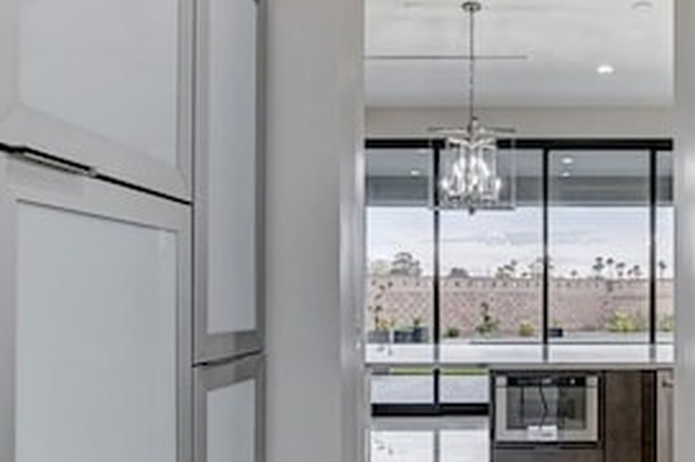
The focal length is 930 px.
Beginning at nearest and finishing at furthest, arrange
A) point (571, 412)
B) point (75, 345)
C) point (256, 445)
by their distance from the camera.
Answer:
point (75, 345) → point (256, 445) → point (571, 412)

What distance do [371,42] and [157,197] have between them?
4.59 metres

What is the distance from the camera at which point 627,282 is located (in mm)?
8797

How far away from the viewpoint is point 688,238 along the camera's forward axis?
2541mm

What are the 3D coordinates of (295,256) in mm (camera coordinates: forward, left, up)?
(2552, 130, -72)

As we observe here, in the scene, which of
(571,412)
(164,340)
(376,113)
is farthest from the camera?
(376,113)

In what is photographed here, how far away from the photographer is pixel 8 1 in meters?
1.28

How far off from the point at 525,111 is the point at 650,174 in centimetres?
138

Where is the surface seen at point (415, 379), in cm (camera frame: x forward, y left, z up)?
(978, -73, -157)

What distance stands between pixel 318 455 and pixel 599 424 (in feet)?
11.9

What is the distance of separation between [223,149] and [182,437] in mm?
673

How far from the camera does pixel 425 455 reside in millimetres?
7616

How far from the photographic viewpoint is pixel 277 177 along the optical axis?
257 centimetres

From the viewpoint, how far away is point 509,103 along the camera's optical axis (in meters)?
8.12

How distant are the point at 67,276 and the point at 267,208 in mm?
1132

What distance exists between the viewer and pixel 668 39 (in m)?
5.84

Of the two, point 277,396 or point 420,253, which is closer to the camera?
point 277,396

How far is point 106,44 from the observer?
1.59 metres

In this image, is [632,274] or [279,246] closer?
[279,246]

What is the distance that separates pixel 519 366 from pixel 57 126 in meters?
4.70

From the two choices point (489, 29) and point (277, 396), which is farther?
point (489, 29)

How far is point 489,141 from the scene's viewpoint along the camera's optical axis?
6459 millimetres

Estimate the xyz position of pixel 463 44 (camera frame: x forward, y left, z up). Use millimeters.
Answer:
(6200, -782, 1226)
